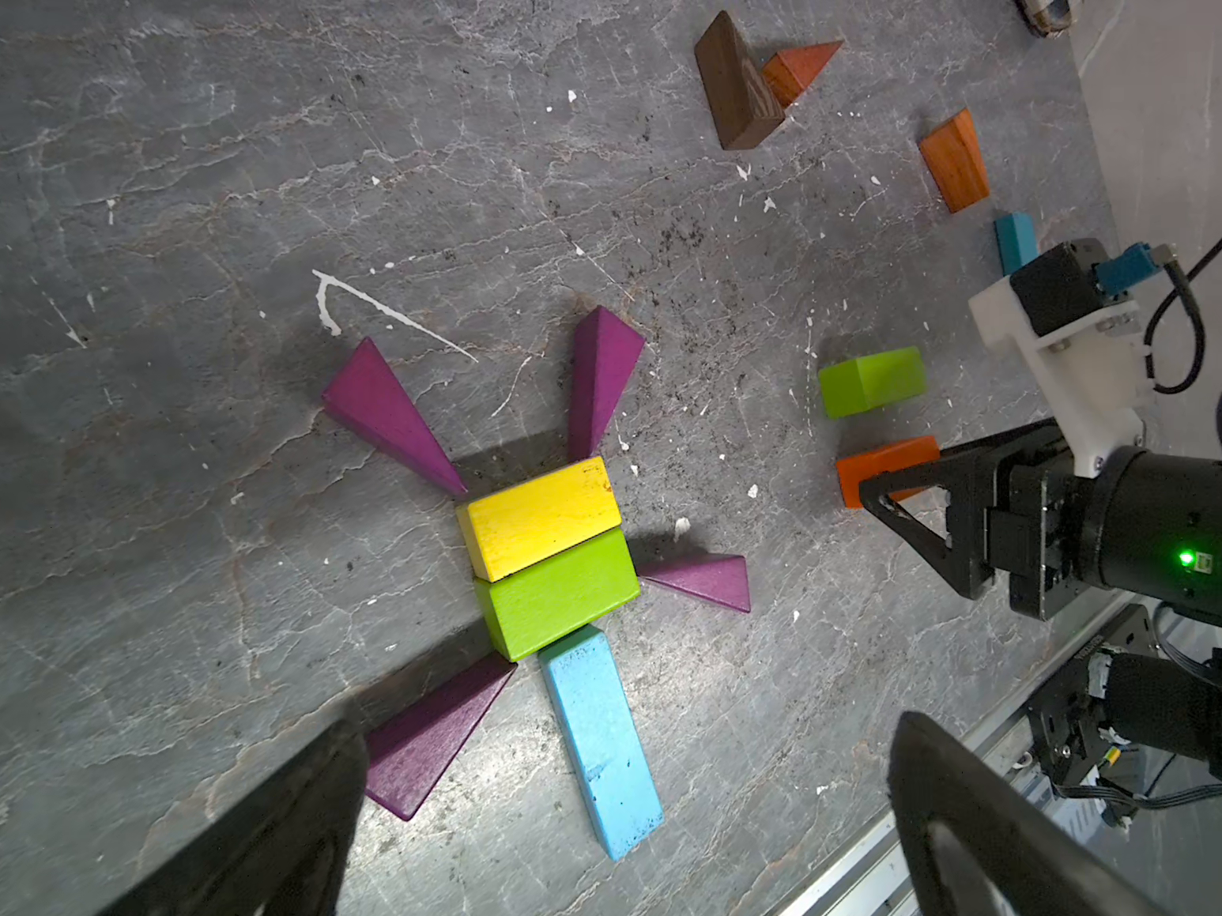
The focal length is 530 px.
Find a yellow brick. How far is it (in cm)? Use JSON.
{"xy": [541, 519], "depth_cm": 21.0}
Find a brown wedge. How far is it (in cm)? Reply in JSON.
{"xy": [734, 81], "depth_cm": 29.7}
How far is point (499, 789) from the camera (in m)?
0.220
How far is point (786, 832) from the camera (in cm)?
28.4
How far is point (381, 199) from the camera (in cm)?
22.4
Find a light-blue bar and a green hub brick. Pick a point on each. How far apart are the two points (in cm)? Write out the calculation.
Light-blue bar: pixel (604, 740), depth ≈ 22.8 cm
Green hub brick: pixel (560, 594), depth ≈ 21.0 cm
Gap in the image plane ≈ 6.5 cm
Depth gap = 22.8 - 21.0 = 1.8 cm
Straight-line distance = sqrt(gap in the image plane^2 + depth gap^2) = sqrt(6.5^2 + 1.8^2) = 6.7 cm
